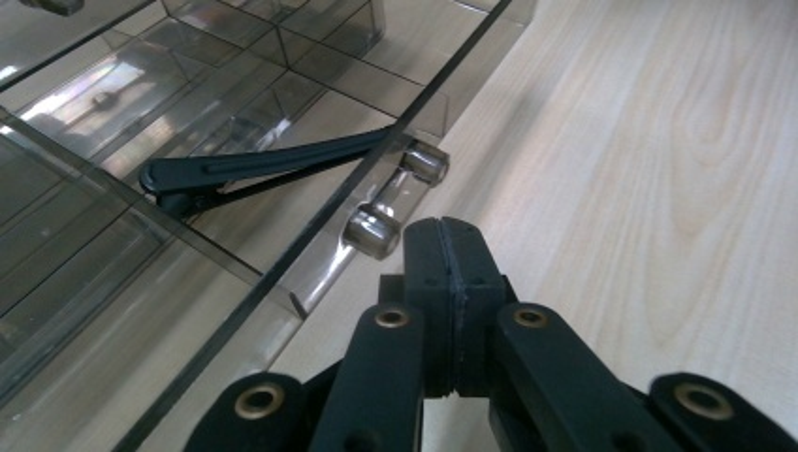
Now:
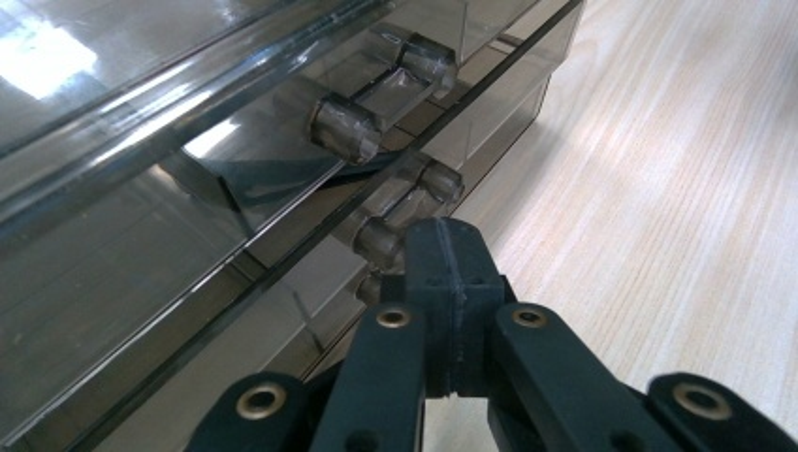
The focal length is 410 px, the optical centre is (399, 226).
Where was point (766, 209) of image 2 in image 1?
[588, 82]
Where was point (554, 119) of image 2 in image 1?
[404, 35]
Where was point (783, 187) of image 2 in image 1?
[606, 62]
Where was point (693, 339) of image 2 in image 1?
[505, 193]
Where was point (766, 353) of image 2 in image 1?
[567, 195]
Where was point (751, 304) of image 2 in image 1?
[562, 159]
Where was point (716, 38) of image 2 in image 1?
out of view
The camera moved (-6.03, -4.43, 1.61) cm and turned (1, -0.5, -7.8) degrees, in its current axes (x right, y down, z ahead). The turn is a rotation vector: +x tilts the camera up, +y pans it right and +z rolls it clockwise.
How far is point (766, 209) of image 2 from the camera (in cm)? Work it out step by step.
Same point in image 1: (588, 82)
Lens distortion: small
Corrected for the turn = (588, 82) rotated by (-1, 0.5, 7.8) degrees = (609, 116)
Shift in x = 609 − 766 = -157 px
Pixels from centre = 609 − 399 = 210 px
Depth = (focal length × move right − pixels from centre × move ahead) / shift = (410 × (-6.03) − 210 × 1.61) / (-157) = (-2472.3 − 338.1) / (-157) = -2810.4 / (-157) = 17.9 cm
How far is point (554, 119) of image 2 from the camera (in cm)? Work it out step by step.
Same point in image 1: (404, 35)
Lens distortion: small
Corrected for the turn = (404, 35) rotated by (-1, 0.5, 7.8) degrees = (433, 46)
Shift in x = 433 − 554 = -121 px
Pixels from centre = 433 − 399 = 34 px
Depth = (focal length × move right − pixels from centre × move ahead) / shift = (410 × (-6.03) − 34 × 1.61) / (-121) = (-2472.3 − 54.74) / (-121) = -2527.04 / (-121) = 20.9 cm
